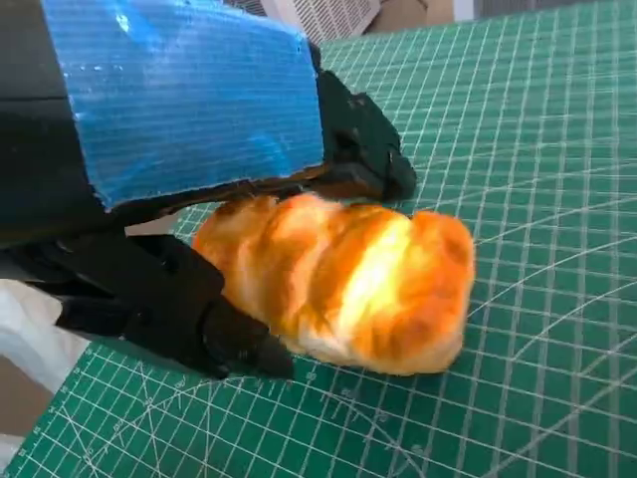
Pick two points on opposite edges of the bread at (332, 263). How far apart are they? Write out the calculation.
Physical size ≈ 5.6 cm
Endpoints: (319, 359), (341, 203)
Size in pixels = √((341 − 319)² + (359 − 203)²) = 158 px
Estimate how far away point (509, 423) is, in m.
0.119
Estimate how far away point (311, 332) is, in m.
0.127
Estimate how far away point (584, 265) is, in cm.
13.9
